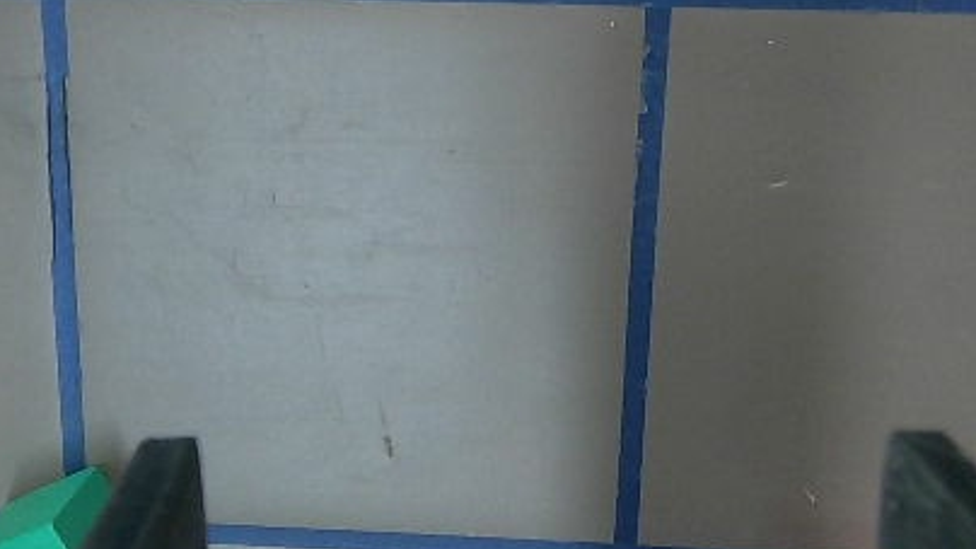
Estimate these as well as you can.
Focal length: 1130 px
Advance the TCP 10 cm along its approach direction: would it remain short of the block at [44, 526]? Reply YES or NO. YES
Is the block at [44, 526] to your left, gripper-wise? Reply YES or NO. YES
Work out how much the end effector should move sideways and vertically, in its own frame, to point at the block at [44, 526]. left by 18.3 cm, then down by 15.5 cm
